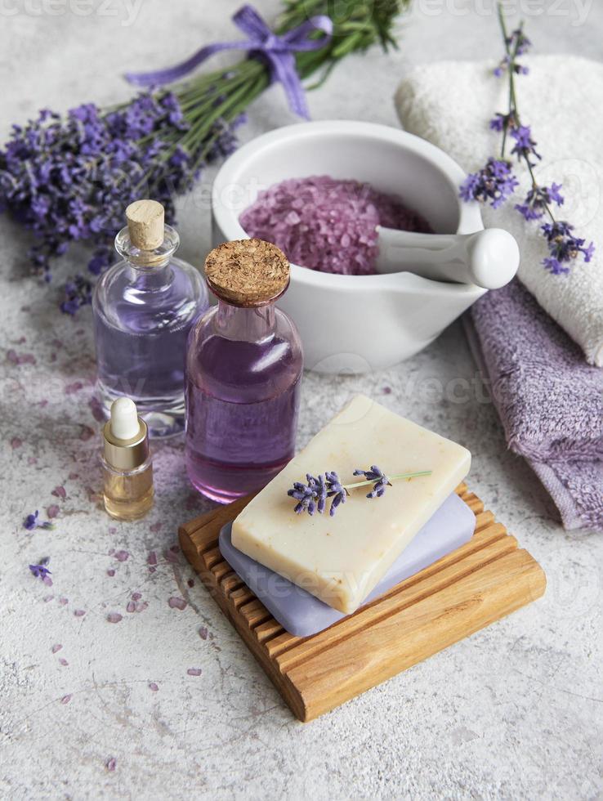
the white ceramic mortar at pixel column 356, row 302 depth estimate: 63.5 centimetres
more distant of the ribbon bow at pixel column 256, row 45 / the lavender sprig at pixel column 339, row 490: the ribbon bow
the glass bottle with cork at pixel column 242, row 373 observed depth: 60.1 centimetres
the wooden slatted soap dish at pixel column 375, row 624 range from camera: 59.2 centimetres
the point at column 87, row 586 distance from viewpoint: 61.6 centimetres
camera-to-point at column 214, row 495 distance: 64.7 centimetres
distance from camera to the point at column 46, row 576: 61.6 centimetres
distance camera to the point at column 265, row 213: 68.1 centimetres
